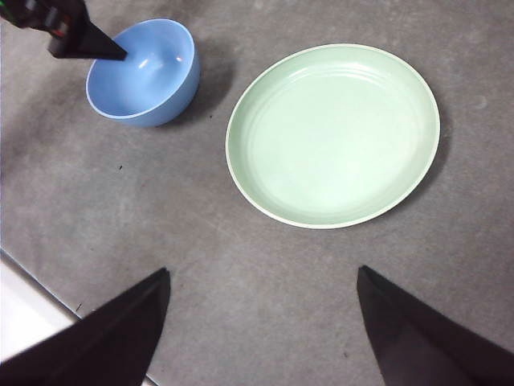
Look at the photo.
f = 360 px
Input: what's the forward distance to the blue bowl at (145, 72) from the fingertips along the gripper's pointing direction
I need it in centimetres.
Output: ~37.4 centimetres
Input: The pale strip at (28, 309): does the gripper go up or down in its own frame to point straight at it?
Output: down
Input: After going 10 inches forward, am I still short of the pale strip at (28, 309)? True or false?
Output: false
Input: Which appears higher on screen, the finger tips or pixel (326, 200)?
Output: pixel (326, 200)
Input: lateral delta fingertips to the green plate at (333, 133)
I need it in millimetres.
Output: 71 millimetres right
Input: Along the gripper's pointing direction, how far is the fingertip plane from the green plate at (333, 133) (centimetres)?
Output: ~25.8 centimetres
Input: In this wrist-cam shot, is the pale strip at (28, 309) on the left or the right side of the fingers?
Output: left
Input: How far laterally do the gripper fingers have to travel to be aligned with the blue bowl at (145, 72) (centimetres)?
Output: 14.7 centimetres left
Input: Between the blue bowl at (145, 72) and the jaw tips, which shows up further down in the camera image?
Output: the jaw tips
